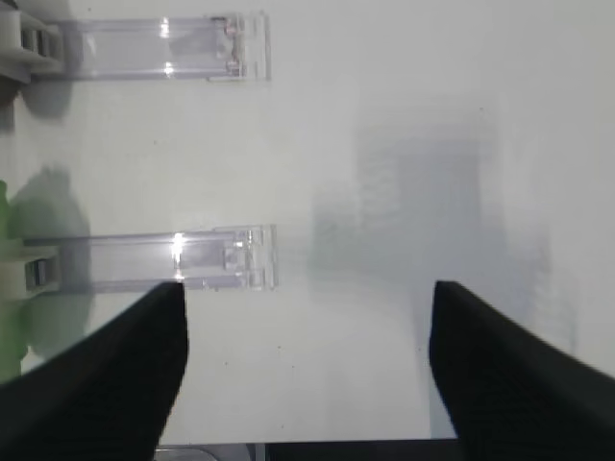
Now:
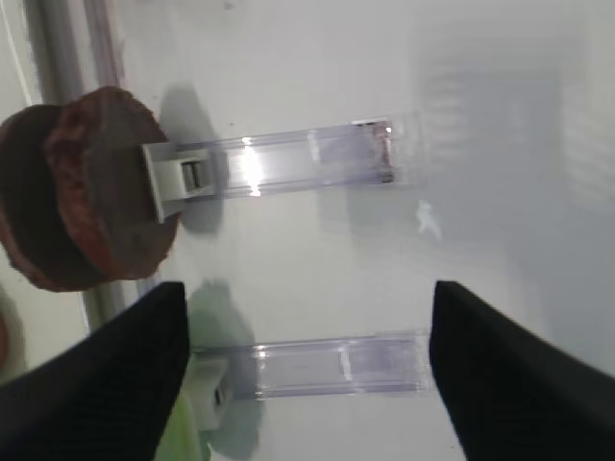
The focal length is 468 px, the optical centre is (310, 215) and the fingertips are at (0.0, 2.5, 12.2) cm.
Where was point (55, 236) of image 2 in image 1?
out of view
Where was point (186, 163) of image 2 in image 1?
[32, 27]
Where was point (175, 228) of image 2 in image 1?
[13, 96]
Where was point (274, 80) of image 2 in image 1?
out of view
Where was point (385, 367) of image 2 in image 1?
[221, 262]
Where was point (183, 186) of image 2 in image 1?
[18, 38]
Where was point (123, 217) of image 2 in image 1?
out of view
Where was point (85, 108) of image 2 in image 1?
out of view
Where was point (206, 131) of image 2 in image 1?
[62, 12]
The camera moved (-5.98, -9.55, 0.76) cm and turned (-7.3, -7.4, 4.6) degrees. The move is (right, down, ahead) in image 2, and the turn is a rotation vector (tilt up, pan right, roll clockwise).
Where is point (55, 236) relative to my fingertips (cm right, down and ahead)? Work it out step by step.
Match in image 1: out of view, so can't triangulate
Depth ≈ 21.2 cm
Right of the camera ≈ -11.4 cm
Down from the camera ≈ 0.9 cm
Offset = (right, down, depth) − fingertips = (-11.4, 0.9, 21.2) − (0.0, 2.5, 12.2) = (-11.4, -1.6, 9.0) cm
Would closing now pinch that exact spot? no
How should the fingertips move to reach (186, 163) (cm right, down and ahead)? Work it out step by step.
Match in image 1: (32, 27)
Lens distortion: small
Without the rotation = (32, 27) rotated by (7.3, 7.4, -4.6) degrees = (80, -9)
Shift in y = -9 − 163 = -172 px
Pixels from centre = -9 − 215 = -224 px
Depth = (focal length × move down − pixels from centre × move ahead) ÷ shift = (468 × (-9.55) − (-224) × 0.76) ÷ (-172) = (-4469.4 − (-170.24)) ÷ (-172) = -4299.16 ÷ (-172) = 25.0 cm
Right of the camera = (x − centre x) × depth ÷ focal length = (186 − 310) × 25.0 ÷ 468 = -6.6 cm
Down from the camera = (y − centre y) × depth ÷ focal length = (163 − 215) × 25.0 ÷ 468 = -2.8 cm
Offset = (right, down, depth) − fingertips = (-6.6, -2.8, 25.0) − (0.0, 2.5, 12.2) = (-6.6, -5.3, 12.8) cm
Would closing now pinch that exact spot? no
